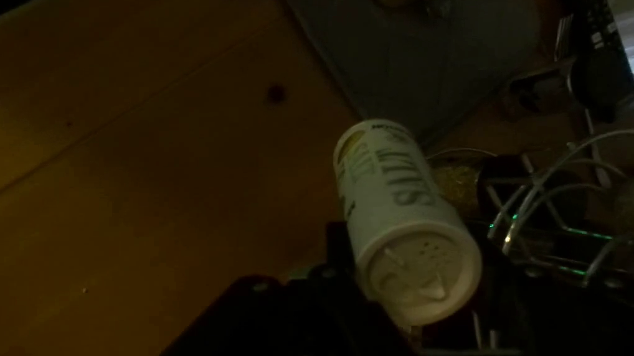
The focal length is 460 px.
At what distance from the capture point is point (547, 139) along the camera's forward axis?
0.442 m

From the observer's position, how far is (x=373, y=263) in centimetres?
14.5

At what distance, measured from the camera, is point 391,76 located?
0.371 m

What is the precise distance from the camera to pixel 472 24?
15.71 inches

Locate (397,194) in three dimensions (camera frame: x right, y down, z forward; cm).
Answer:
(2.7, 0.6, 15.5)

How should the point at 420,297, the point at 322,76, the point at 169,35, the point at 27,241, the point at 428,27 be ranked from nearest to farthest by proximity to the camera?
the point at 420,297 → the point at 27,241 → the point at 169,35 → the point at 322,76 → the point at 428,27

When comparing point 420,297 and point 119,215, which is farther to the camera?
point 119,215

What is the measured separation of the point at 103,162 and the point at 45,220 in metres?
0.050

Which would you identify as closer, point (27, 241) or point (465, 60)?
point (27, 241)

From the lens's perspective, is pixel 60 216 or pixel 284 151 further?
pixel 284 151

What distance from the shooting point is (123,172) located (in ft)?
1.001

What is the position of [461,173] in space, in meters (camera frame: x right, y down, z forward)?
(0.097, -0.003, 0.308)

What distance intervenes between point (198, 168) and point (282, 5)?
13.7 centimetres

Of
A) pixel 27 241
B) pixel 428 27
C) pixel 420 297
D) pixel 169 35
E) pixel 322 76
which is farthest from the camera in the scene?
pixel 428 27

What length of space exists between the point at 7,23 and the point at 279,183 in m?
0.198

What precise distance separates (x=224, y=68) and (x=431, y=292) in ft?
0.785

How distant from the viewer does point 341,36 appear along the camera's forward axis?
1.170 ft

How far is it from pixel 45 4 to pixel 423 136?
0.284 m

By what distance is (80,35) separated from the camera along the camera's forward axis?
0.298 metres

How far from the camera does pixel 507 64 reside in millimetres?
413

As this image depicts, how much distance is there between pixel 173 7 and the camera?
318 millimetres

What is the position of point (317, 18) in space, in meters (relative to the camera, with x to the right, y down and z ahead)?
(0.001, -0.120, 0.350)

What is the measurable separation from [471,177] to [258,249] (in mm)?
159
